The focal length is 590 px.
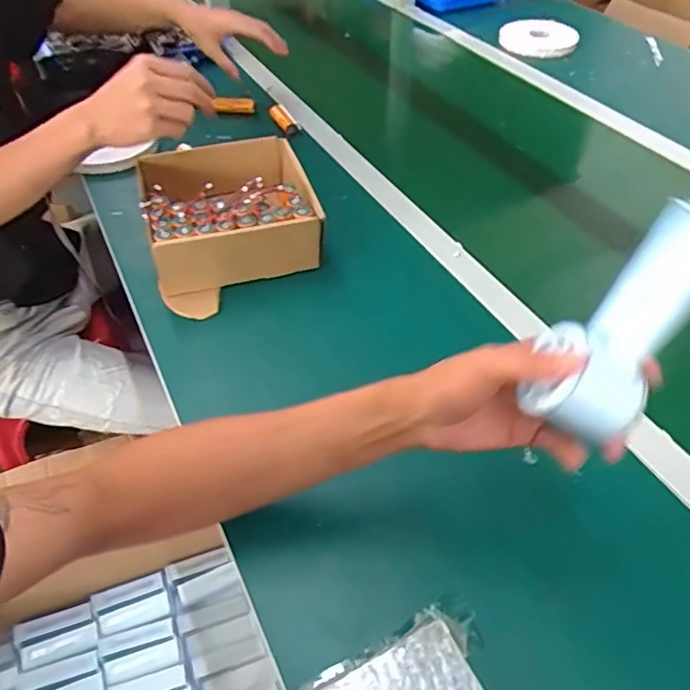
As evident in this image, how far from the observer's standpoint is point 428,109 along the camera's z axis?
1.65m

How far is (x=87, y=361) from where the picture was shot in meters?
0.87

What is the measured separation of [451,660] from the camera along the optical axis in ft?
1.33

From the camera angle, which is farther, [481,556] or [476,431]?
[481,556]

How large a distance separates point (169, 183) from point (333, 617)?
0.56 meters

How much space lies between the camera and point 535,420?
1.368ft

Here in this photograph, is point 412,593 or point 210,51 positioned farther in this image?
point 210,51

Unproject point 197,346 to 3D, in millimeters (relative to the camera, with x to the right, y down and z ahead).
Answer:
(-184, 2, 735)

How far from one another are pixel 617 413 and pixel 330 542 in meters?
0.26

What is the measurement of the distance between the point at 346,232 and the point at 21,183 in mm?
387

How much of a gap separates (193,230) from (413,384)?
343 mm

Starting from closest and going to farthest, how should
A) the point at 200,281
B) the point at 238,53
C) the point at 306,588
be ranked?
the point at 306,588
the point at 200,281
the point at 238,53

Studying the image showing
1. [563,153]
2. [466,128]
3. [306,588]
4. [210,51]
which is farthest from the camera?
[563,153]

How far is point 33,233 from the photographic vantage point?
0.91 meters

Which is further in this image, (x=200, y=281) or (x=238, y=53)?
(x=238, y=53)

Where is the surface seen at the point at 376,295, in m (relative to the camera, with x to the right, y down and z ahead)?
(0.041, -0.063, 0.766)

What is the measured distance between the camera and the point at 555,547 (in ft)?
1.68

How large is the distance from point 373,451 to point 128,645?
2.006 ft

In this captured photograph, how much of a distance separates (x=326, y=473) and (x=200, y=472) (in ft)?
0.30

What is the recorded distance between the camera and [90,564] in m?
0.87

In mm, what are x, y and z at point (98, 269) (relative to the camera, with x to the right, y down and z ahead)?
(-435, -134, 1045)

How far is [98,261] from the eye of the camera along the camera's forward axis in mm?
1038

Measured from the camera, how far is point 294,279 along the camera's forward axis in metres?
0.72
